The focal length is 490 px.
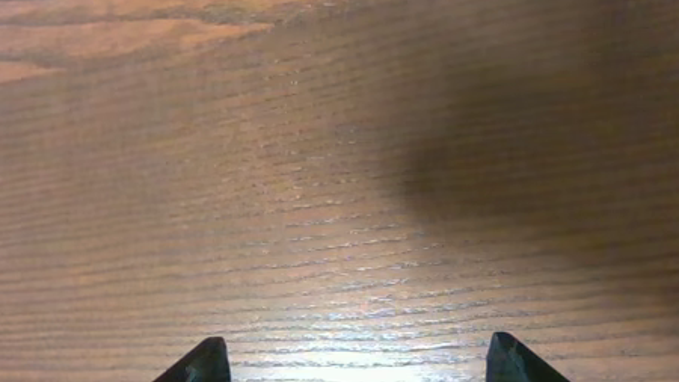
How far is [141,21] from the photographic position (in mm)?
218

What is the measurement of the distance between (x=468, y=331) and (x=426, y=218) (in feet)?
0.143

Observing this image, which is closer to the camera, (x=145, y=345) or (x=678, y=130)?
(x=678, y=130)

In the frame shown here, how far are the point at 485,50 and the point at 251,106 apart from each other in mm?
95

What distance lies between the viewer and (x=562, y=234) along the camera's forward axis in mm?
171

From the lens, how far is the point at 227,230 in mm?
199

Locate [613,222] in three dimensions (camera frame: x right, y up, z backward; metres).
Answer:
(0.096, -0.011, -0.168)

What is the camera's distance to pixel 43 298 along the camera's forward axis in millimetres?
215

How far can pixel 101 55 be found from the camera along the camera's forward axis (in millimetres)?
221

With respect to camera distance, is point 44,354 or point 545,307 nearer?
point 545,307

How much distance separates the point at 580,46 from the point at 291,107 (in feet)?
0.364

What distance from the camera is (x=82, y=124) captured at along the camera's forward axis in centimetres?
21.9

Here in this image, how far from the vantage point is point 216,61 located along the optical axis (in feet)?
0.682

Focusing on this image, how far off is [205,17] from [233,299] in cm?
11.9

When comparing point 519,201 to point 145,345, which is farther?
point 145,345

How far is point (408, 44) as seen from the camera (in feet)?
0.624

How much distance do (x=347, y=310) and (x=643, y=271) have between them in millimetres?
105

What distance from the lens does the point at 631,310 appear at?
6.45 inches

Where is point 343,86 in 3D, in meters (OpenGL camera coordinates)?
(0.002, 0.041, -0.194)

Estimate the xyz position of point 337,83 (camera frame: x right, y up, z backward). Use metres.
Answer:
(-0.001, 0.043, -0.195)
